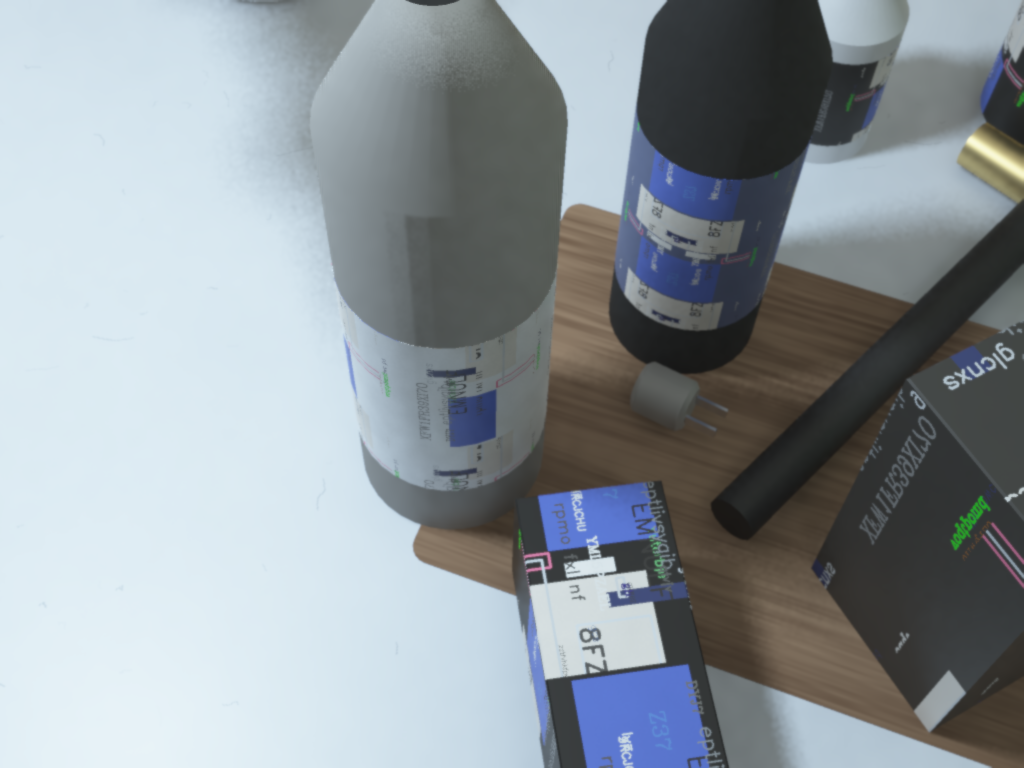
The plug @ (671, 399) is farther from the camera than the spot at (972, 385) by 16.0 centimeters.
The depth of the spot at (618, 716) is 51.0 centimeters.
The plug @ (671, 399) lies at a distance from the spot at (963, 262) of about 17.9 centimeters.
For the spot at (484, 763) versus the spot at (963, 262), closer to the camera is the spot at (484, 763).
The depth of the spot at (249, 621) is 60.5 centimeters.
